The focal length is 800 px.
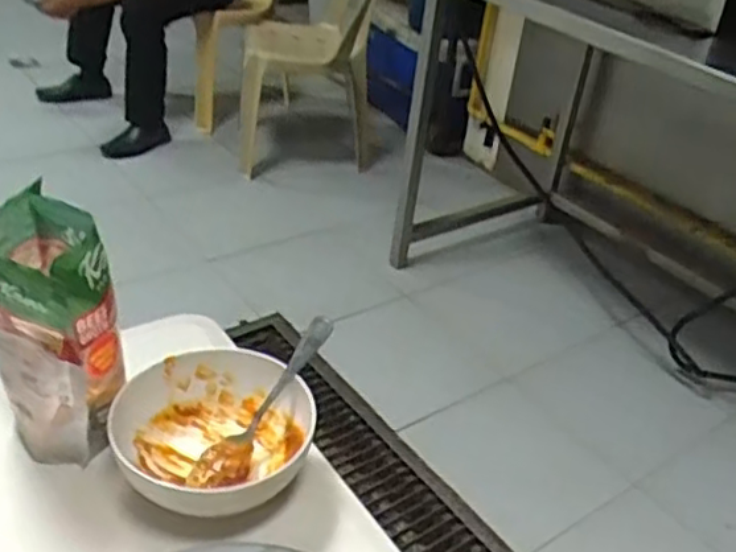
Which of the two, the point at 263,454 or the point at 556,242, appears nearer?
the point at 263,454

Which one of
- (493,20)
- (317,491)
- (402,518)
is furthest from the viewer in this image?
(493,20)

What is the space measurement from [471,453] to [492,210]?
3.299 ft

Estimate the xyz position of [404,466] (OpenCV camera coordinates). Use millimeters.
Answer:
(86, 440, 1833)

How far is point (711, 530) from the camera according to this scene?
1.837 metres

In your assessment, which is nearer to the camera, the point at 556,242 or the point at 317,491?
the point at 317,491

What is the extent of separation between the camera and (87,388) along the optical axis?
0.675 m

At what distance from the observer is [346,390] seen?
2.072 metres

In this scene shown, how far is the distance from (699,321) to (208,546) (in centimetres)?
174.4

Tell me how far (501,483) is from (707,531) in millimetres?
527

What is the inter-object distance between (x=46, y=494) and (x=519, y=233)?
7.420ft

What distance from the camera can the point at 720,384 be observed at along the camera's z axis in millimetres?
2154

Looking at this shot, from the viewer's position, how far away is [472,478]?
211.3 cm

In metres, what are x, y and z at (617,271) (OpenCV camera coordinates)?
(0.866, -0.016, 2.725)

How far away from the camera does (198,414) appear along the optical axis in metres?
0.724

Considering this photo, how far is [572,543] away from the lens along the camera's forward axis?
5.530 feet

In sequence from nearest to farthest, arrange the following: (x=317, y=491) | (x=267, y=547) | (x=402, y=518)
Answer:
(x=267, y=547) → (x=317, y=491) → (x=402, y=518)

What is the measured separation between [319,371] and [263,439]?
134.9 centimetres

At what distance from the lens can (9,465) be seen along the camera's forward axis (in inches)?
27.38

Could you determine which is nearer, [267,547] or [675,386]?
[267,547]

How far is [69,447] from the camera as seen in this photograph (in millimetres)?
680

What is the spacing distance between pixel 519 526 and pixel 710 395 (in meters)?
0.631

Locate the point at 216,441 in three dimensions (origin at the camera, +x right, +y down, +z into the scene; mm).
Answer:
(-134, 147, 713)
